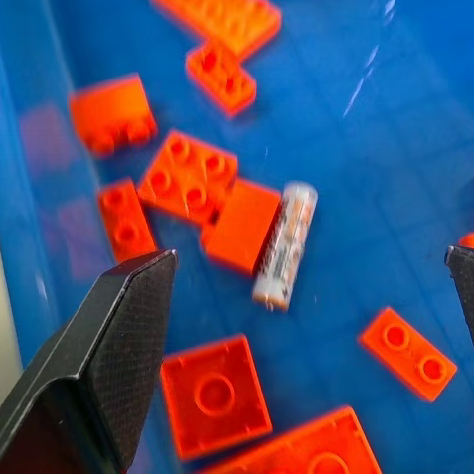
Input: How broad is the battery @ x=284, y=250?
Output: Roughly 1.4 centimeters.
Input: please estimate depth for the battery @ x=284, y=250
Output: Roughly 15.1 centimeters.
